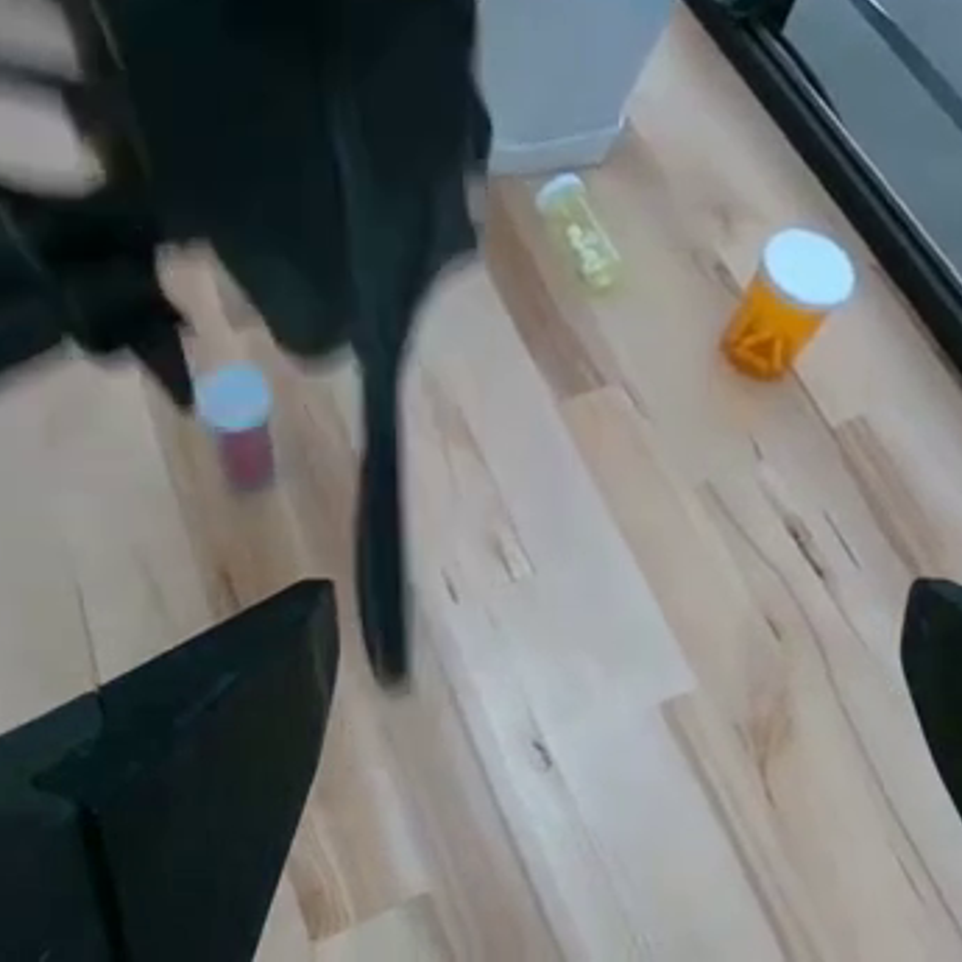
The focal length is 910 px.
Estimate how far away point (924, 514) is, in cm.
44.6
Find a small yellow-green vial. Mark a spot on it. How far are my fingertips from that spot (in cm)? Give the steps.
Where the fingertips would meet: pixel (633, 619), depth ~ 10.9 cm
Small yellow-green vial: pixel (564, 207), depth ~ 48.9 cm
Ahead = object depth - fingertip depth = 48.9 - 10.9 = 38.0 cm
Right of the fingertips ~ 0.0 cm
Down from the fingertips ~ -15.7 cm
Total distance = sqrt(ahead**2 + right**2 + down**2) = sqrt(38.0**2 + 0.0**2 + (-15.7)**2) = 41.1 cm
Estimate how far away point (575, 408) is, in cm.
44.0
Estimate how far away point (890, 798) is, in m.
0.372
